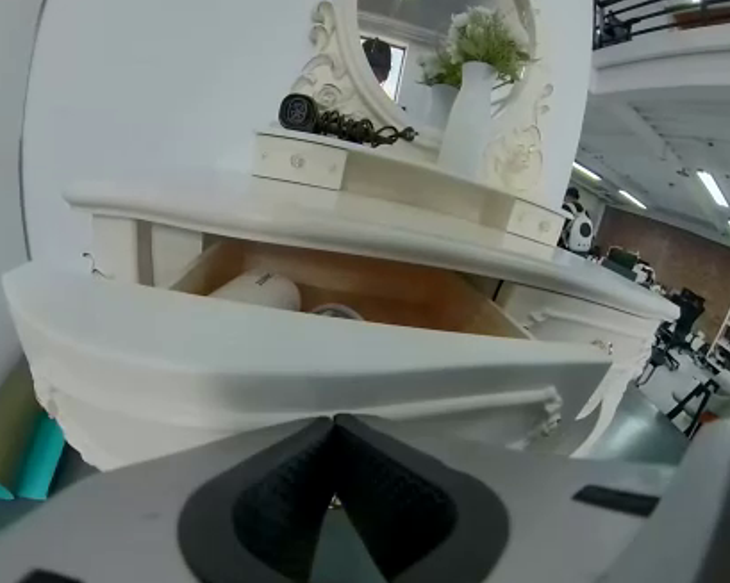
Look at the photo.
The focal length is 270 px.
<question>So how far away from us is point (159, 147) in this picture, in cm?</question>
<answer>Around 46.2 cm.</answer>
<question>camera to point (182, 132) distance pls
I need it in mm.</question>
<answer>Maybe 461 mm.</answer>
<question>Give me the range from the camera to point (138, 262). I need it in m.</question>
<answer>It's roughly 0.218 m from the lens.</answer>
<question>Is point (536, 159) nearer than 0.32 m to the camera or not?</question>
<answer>no</answer>
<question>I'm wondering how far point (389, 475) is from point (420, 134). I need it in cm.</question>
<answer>It's about 62.5 cm.</answer>
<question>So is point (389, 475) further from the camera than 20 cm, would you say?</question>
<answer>no</answer>
